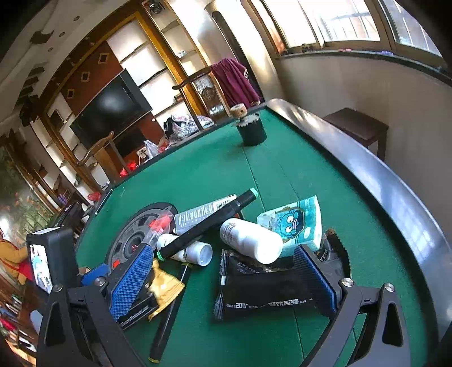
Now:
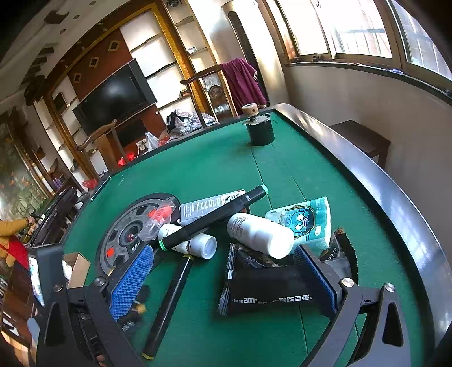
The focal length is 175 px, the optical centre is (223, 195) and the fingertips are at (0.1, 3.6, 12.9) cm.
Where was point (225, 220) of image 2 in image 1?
[217, 226]
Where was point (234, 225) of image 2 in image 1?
[225, 232]
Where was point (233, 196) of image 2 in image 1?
[225, 202]
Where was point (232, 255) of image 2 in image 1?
[224, 262]
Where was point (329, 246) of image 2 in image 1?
[320, 247]
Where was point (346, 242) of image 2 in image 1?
[337, 243]
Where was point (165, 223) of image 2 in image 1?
[163, 233]
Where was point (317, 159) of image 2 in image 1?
[311, 154]
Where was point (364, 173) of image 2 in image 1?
[360, 167]
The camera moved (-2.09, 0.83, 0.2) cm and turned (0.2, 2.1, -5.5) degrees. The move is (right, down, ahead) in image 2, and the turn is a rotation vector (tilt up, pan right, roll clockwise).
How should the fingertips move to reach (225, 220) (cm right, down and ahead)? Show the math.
Same point in image 1: (217, 226)
Lens distortion: small
Corrected for the turn = (217, 226) rotated by (-0.2, -2.1, 5.5) degrees = (208, 226)
Shift in x = 208 - 225 = -17 px
Pixels from centre = 208 - 223 = -15 px
Depth = (focal length * move right - pixels from centre * move ahead) / shift = (175 * (-2.09) - (-15) * 0.2) / (-17) = (-365.75 - (-3)) / (-17) = -362.75 / (-17) = 21.3 cm
Right of the camera = (x - centre x) * depth / focal length = (225 - 223) * 21.3 / 175 = 0.2 cm
Down from the camera = (y - centre y) * depth / focal length = (220 - 195) * 21.3 / 175 = 3.0 cm
Offset = (right, down, depth) - fingertips = (0.2, 3.0, 21.3) - (0.1, 3.6, 12.9) = (0.1, -0.6, 8.4) cm
Between the fingers? no
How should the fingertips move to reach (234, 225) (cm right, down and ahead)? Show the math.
Same point in image 1: (225, 232)
Lens distortion: small
Corrected for the turn = (225, 232) rotated by (-0.2, -2.1, 5.5) degrees = (215, 232)
Shift in x = 215 - 234 = -19 px
Pixels from centre = 215 - 223 = -8 px
Depth = (focal length * move right - pixels from centre * move ahead) / shift = (175 * (-2.09) - (-8) * 0.2) / (-19) = (-365.75 - (-1.6)) / (-19) = -364.15 / (-19) = 19.2 cm
Right of the camera = (x - centre x) * depth / focal length = (234 - 223) * 19.2 / 175 = 1.2 cm
Down from the camera = (y - centre y) * depth / focal length = (225 - 195) * 19.2 / 175 = 3.3 cm
Offset = (right, down, depth) - fingertips = (1.2, 3.3, 19.2) - (0.1, 3.6, 12.9) = (1.1, -0.3, 6.3) cm
Between the fingers? no
